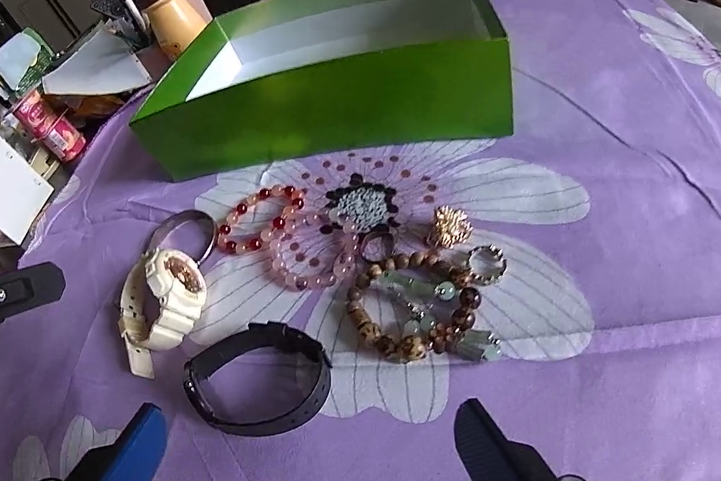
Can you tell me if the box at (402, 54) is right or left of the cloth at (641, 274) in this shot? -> Left.
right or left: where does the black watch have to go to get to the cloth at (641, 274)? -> Right.
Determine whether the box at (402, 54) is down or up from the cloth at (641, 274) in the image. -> Up.
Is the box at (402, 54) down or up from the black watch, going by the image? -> Up.
